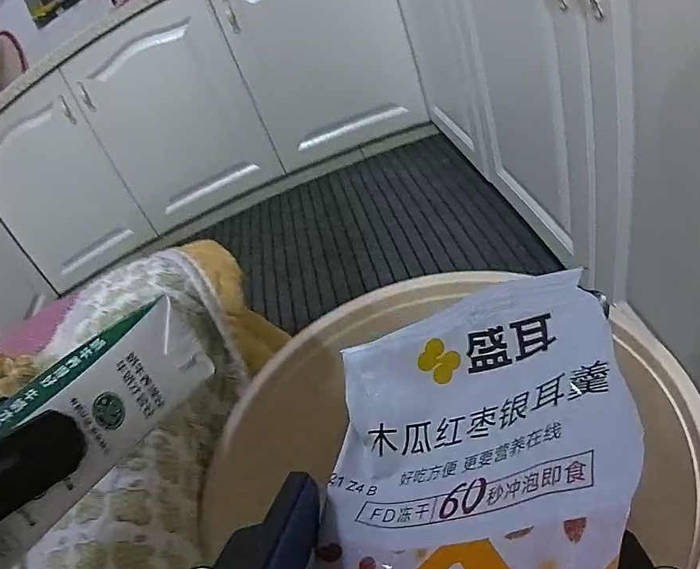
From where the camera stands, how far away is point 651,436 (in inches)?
8.73

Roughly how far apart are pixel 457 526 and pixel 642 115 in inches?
19.24

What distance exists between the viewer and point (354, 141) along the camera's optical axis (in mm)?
1443

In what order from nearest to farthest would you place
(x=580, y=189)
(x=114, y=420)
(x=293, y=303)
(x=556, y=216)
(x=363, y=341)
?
1. (x=114, y=420)
2. (x=363, y=341)
3. (x=580, y=189)
4. (x=556, y=216)
5. (x=293, y=303)

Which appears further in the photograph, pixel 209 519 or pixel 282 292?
pixel 282 292

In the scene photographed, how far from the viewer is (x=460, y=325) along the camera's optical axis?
0.12 meters

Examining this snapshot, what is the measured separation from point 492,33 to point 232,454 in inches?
29.57

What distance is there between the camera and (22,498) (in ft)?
0.33

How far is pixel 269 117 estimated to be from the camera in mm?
1357

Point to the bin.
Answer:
[696, 423]

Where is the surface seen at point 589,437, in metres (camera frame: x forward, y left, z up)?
(0.079, -0.044, -0.028)

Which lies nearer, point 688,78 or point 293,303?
point 688,78

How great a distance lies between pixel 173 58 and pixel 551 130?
102.6 centimetres

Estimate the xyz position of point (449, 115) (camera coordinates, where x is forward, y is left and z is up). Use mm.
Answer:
(1215, -246, 452)

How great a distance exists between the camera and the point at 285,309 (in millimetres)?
1090

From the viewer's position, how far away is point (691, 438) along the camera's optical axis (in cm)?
18.2

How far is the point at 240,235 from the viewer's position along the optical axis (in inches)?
55.49

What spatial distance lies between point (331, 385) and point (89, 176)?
135.4cm
